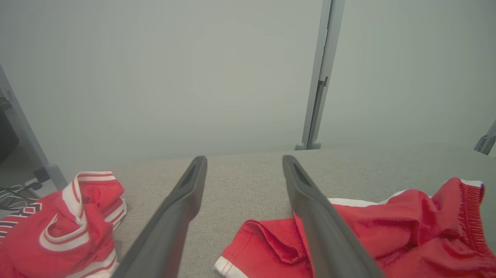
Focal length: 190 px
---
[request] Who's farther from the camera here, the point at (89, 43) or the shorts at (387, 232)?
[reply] point at (89, 43)
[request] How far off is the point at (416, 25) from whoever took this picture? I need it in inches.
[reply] 24.9
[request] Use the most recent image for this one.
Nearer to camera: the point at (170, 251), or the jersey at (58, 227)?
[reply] point at (170, 251)
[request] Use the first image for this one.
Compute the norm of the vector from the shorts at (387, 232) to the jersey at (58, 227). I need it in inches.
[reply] 14.9
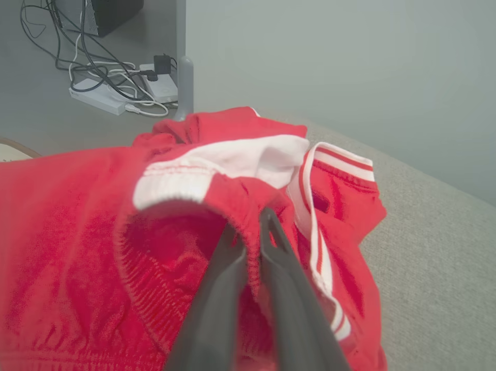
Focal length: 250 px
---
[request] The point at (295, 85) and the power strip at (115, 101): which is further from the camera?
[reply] power strip at (115, 101)
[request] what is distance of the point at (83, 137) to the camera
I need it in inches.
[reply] 30.2
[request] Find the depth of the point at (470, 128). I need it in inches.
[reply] 18.0
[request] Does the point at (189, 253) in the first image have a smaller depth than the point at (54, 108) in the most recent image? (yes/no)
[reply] yes
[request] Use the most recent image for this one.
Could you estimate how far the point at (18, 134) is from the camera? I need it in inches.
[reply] 29.0
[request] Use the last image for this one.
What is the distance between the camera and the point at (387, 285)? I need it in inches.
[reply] 6.9
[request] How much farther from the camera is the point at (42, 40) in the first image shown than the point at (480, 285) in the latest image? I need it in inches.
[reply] 12.0
